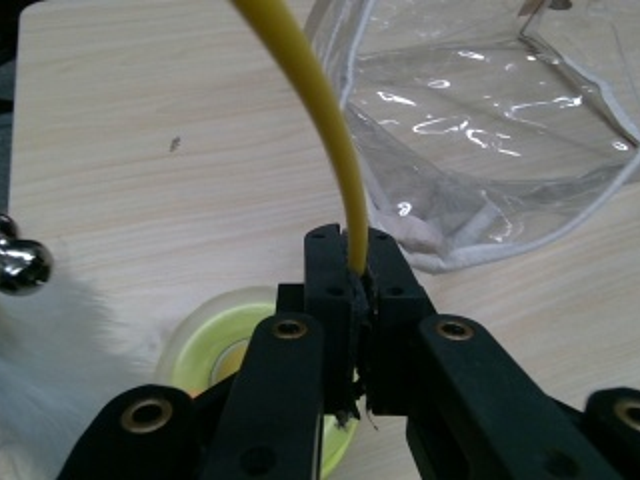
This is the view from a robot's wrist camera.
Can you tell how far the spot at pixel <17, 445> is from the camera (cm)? 20.5 centimetres.
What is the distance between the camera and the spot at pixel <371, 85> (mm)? 384 millimetres.
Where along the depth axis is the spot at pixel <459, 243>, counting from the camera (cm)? 29.3 centimetres.
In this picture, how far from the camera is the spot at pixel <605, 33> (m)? 0.473 metres.
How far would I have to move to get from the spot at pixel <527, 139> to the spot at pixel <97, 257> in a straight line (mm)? 340 millimetres.
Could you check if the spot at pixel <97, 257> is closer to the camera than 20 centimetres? Nope.
